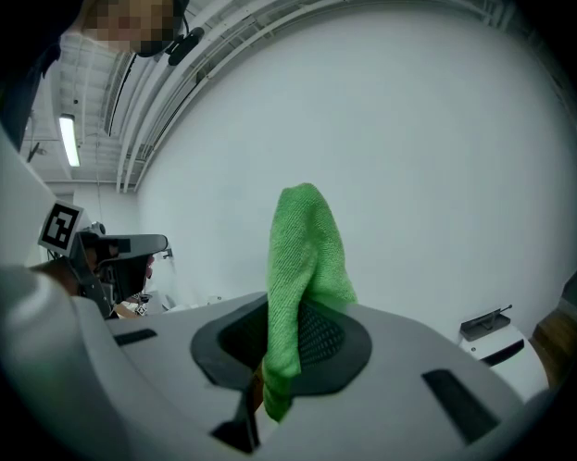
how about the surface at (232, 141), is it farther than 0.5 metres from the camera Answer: Yes
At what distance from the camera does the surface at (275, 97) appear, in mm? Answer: Seen from the camera, the surface at (275, 97) lies at a depth of 589 millimetres.
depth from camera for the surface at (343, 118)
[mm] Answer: The surface at (343, 118) is at a depth of 469 millimetres.
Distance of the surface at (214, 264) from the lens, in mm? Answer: The distance from the camera to the surface at (214, 264) is 903 millimetres.
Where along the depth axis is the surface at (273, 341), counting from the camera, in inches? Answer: Measured from the camera, the surface at (273, 341) is 3.5 inches away.
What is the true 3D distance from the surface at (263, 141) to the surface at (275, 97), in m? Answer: The vector from the surface at (263, 141) to the surface at (275, 97) has a length of 0.281 metres.
